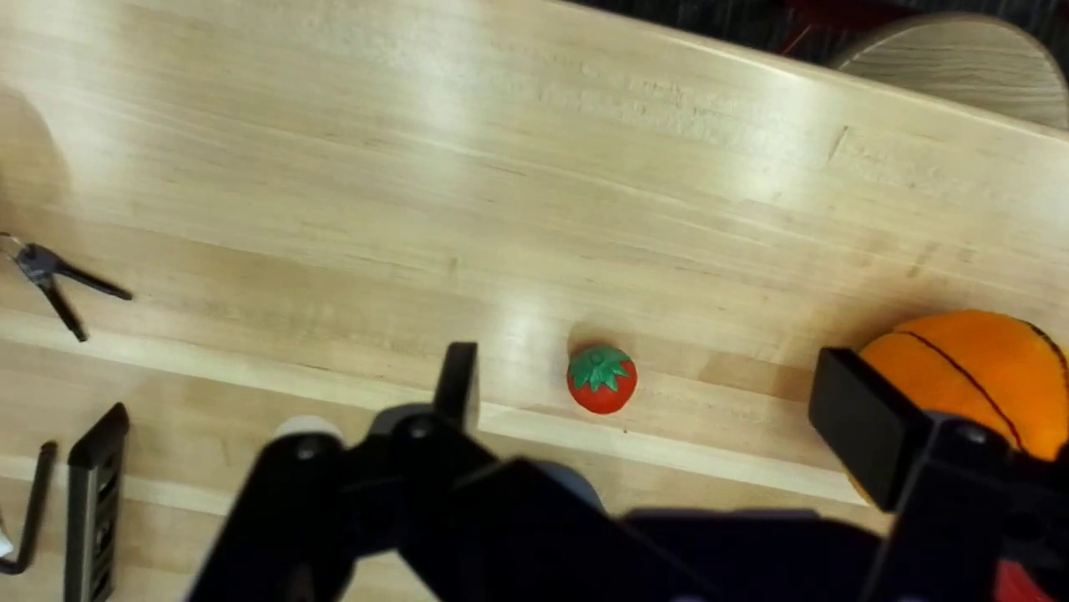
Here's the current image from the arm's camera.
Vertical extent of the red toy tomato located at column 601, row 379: 4.3 cm
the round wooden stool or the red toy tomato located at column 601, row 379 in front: the red toy tomato
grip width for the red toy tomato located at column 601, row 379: 4.3 cm
